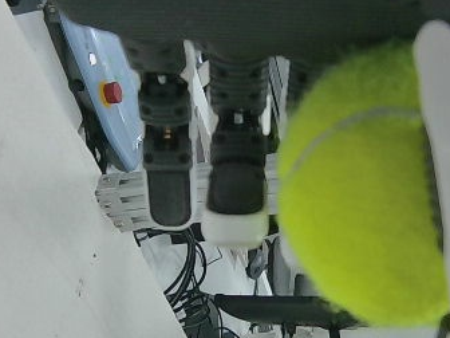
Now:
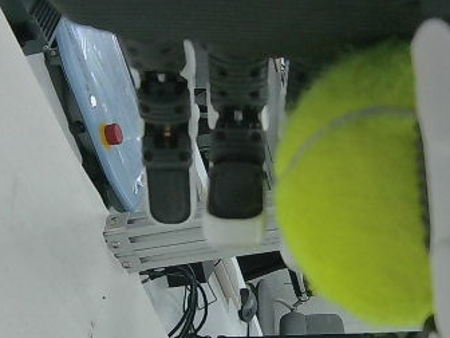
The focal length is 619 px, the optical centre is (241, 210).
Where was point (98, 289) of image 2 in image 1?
[88, 247]
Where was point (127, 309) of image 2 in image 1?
[120, 267]
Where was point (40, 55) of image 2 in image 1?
[38, 12]
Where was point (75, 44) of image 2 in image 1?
hidden
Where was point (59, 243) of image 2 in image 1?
[47, 202]
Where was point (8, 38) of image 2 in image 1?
out of view
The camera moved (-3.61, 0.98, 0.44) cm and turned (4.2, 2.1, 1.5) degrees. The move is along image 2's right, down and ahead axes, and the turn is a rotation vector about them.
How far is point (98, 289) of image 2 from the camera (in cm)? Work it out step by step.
In image 1: (88, 247)
Lens distortion: small
Corrected for the turn = (88, 247) rotated by (-4.2, -2.1, -1.5) degrees = (64, 298)
Disparity in x = 64 - 98 = -34 px
Pixels from centre = 64 - 241 = -177 px
Depth = (focal length × move right - pixels from centre × move ahead) / disparity = (619 × (-3.61) - (-177) × 0.44) / (-34) = (-2234.59 - (-77.88)) / (-34) = -2156.71 / (-34) = 63.4 cm
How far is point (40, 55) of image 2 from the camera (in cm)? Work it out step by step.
In image 1: (38, 12)
Lens distortion: small
Corrected for the turn = (38, 12) rotated by (-4.2, -2.1, -1.5) degrees = (12, 64)
Disparity in x = 12 - 40 = -28 px
Pixels from centre = 12 - 241 = -229 px
Depth = (focal length × move right - pixels from centre × move ahead) / disparity = (619 × (-3.61) - (-229) × 0.44) / (-28) = (-2234.59 - (-100.76)) / (-28) = -2133.83 / (-28) = 76.2 cm
